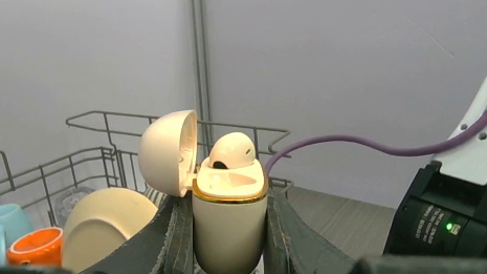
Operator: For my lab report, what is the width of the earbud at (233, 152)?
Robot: Around 0.6 inches.
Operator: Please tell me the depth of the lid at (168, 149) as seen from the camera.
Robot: Around 4.9 inches.
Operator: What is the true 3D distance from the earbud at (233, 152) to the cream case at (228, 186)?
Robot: Around 0.7 inches.
